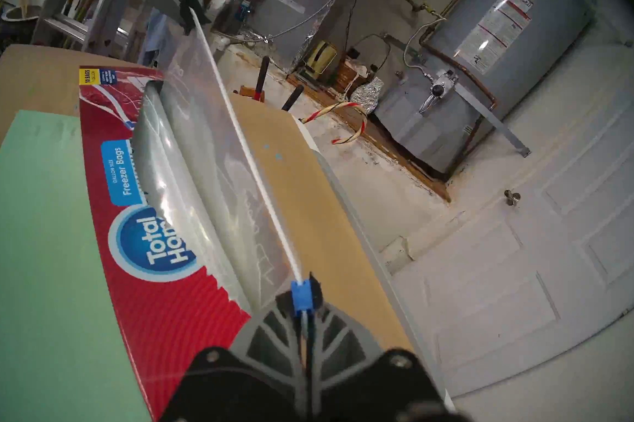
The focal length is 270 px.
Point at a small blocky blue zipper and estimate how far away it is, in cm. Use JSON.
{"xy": [302, 298], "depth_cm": 10.5}
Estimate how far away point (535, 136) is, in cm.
113.8
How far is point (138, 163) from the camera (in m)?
0.23
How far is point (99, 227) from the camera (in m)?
0.19
